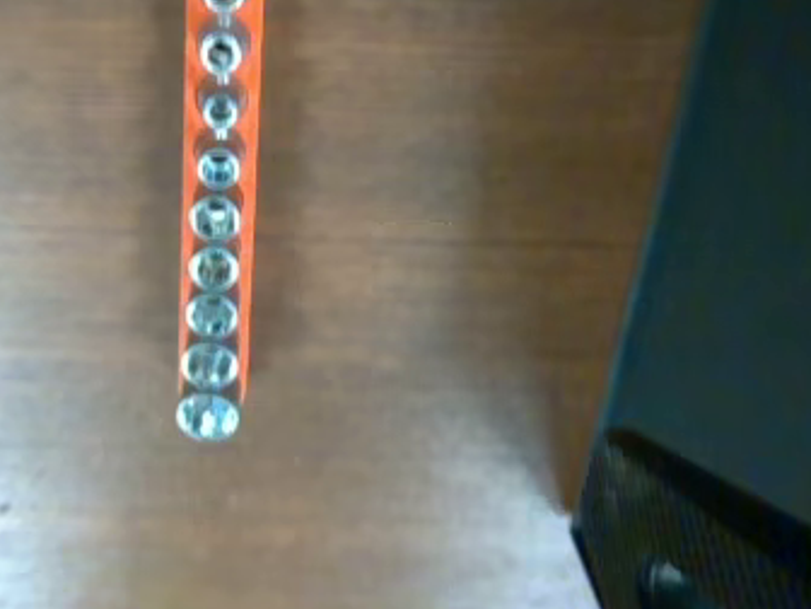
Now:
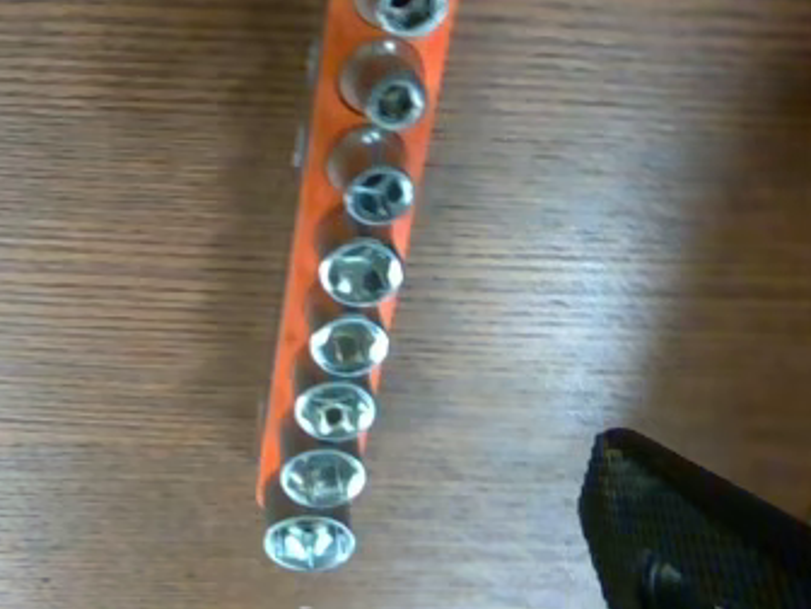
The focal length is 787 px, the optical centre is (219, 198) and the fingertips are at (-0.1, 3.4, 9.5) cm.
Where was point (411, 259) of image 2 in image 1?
[273, 221]
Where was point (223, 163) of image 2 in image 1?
[139, 155]
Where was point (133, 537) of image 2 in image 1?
[102, 437]
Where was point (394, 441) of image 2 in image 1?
[280, 358]
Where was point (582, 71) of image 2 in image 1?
[363, 92]
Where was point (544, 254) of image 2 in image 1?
[363, 217]
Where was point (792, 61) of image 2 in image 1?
[498, 85]
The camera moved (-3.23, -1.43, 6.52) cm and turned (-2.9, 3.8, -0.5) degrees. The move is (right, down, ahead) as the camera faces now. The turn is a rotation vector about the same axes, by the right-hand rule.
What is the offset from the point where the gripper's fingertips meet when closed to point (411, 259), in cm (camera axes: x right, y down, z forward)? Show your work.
Same point in image 1: (273, 221)
Lens distortion: small
Without the rotation = (273, 221) rotated by (2.9, -3.8, 0.5) degrees = (221, 181)
Parallax in x = 221 - 411 = -190 px
Pixels from centre = 221 - 219 = 2 px
Depth = (focal length * move right - pixels from centre * move ahead) / parallax = (787 * (-3.23) - 2 * 6.52) / (-190) = (-2542.01 - 13.04) / (-190) = -2555.05 / (-190) = 13.4 cm
Right of the camera = (x - centre x) * depth / focal length = (411 - 219) * 13.4 / 787 = 3.3 cm
Down from the camera = (y - centre y) * depth / focal length = (259 - 198) * 13.4 / 787 = 1.0 cm
Offset = (right, down, depth) - fingertips = (3.3, 1.0, 13.4) - (-0.1, 3.4, 9.5) = (3.4, -2.4, 3.9) cm
If I closed now, would that point be between the fingertips? no
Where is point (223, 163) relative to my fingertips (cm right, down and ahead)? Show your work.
Same point in image 1: (139, 155)
Lens distortion: small
Without the rotation = (139, 155) rotated by (2.9, -3.8, 0.5) degrees = (86, 113)
Parallax in x = 86 - 223 = -137 px
Pixels from centre = 86 - 219 = -133 px
Depth = (focal length * move right - pixels from centre * move ahead) / parallax = (787 * (-3.23) - (-133) * 6.52) / (-137) = (-2542.01 - (-867.16)) / (-137) = -1674.85 / (-137) = 12.2 cm
Right of the camera = (x - centre x) * depth / focal length = (223 - 219) * 12.2 / 787 = 0.1 cm
Down from the camera = (y - centre y) * depth / focal length = (163 - 198) * 12.2 / 787 = -0.5 cm
Offset = (right, down, depth) - fingertips = (0.1, -0.5, 12.2) - (-0.1, 3.4, 9.5) = (0.2, -3.9, 2.7) cm
If I closed now, would that point be between the fingertips? no
